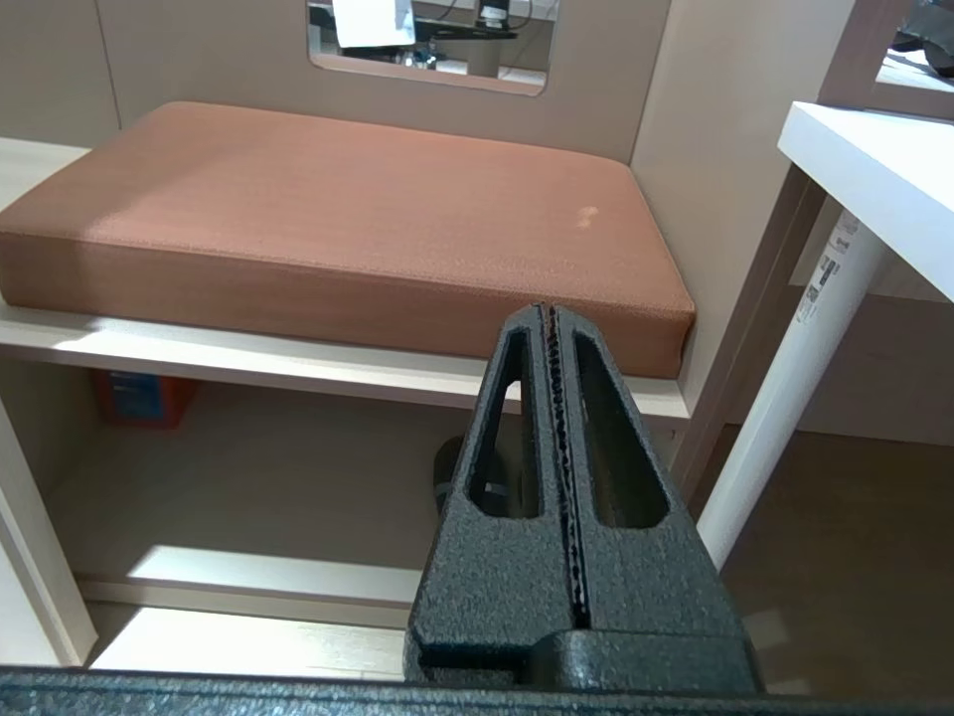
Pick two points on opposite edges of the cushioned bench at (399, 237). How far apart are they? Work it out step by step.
Real size ≈ 65.2 cm
Edges: (24, 195), (677, 269)
Size in pixels = √((677 - 24)² + (269 - 195)²) = 657 px
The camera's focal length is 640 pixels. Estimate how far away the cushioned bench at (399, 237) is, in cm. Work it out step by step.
Depth = focal length · real size / size in pixels = 640 · 65.2 / 657 = 63.5 cm
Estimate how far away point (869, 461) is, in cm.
119.6
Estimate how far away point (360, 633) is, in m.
0.83
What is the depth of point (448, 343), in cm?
63.6
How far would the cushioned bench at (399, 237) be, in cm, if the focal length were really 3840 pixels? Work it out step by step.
Depth = focal length · real size / size in pixels = 3840 · 65.2 / 657 = 381.1 cm
